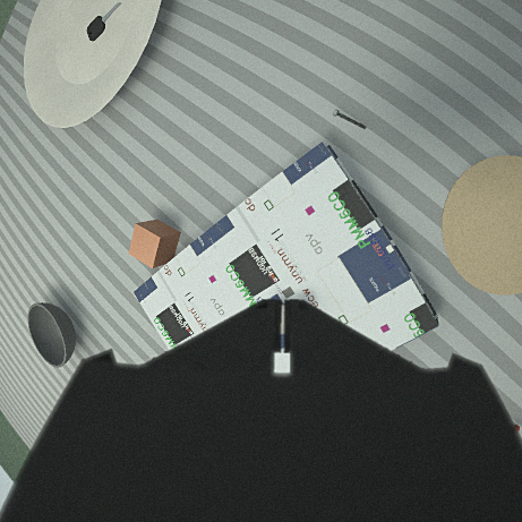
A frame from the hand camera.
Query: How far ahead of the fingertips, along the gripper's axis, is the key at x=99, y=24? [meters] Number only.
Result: 0.276
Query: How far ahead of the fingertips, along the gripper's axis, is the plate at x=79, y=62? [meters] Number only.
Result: 0.280
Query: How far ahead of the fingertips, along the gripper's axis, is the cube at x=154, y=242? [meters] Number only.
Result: 0.165
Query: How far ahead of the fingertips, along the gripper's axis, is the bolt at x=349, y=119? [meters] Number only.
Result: 0.162
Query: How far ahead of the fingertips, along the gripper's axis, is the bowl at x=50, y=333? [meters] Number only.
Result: 0.222
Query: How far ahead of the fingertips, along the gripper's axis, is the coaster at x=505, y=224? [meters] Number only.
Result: 0.107
